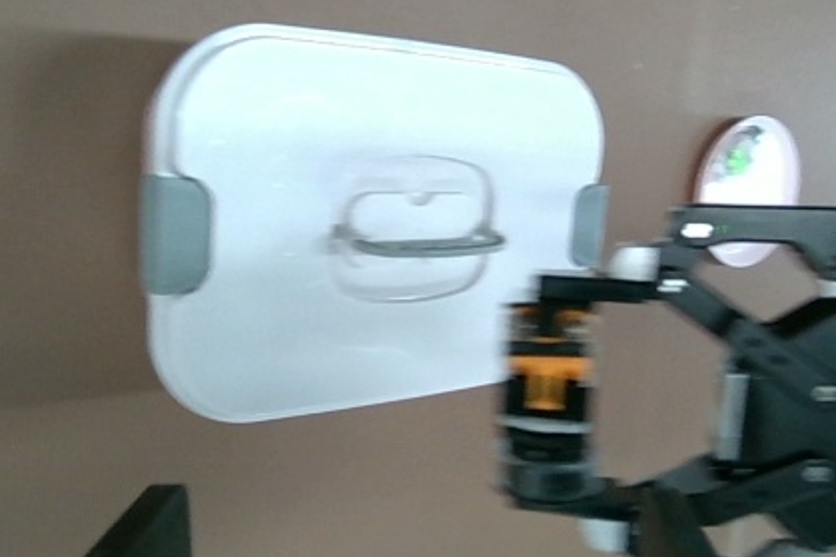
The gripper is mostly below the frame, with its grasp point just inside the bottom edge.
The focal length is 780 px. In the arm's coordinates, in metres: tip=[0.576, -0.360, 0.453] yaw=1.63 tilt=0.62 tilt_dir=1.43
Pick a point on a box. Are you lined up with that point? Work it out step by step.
Box: at (368, 220)
Where the gripper would land if lowered straight down: (70, 228)
Error right in the image ≈ 0.149 m
Error up in the image ≈ 0.008 m
Image right, in the arm's axes = (cos(yaw), sin(yaw)) = (cos(1.63), sin(1.63)) = (-0.059, 0.998)
Image up, in the arm's axes = (-sin(yaw), cos(yaw)) = (-0.998, -0.059)
Move = error right × image right + error up × image up = 0.149 × (-0.059, 0.998) + 0.008 × (-0.998, -0.059) = (-0.017, 0.148) m
New position = tip + move = (0.576, -0.360) + (-0.017, 0.148) = (0.559, -0.212) m
Distance to move = √((-0.017)² + 0.148²) = 0.149 m
Lined up (within 0.02 m)? 0.149 ≥ 0.02, so no
